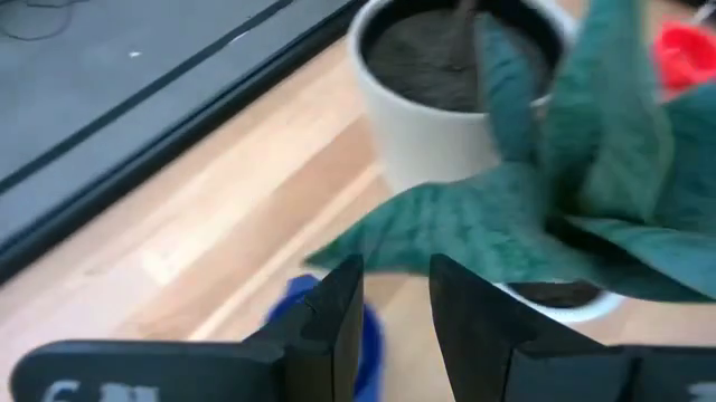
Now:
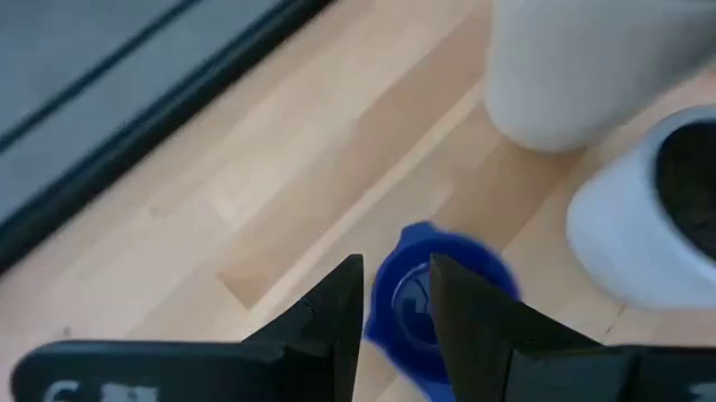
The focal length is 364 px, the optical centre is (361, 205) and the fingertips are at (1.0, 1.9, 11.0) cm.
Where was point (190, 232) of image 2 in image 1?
[121, 289]
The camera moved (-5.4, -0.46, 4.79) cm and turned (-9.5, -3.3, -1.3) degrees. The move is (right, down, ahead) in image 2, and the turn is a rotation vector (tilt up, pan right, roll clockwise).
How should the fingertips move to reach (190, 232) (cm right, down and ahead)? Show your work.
In image 1: (121, 289)
Lens distortion: small, but there's too little parallax to triangulate reliably
Depth by eye: about 25.0 cm
Right of the camera = (x - centre x) * depth / focal length = (190 - 361) * 25.0 / 364 = -11.7 cm
Down from the camera = (y - centre y) * depth / focal length = (232 - 205) * 25.0 / 364 = 1.9 cm
Offset = (right, down, depth) - fingertips = (-11.7, 1.9, 25.0) - (1.0, 1.9, 11.0) = (-12.7, 0.0, 14.0) cm
Between the fingers? no
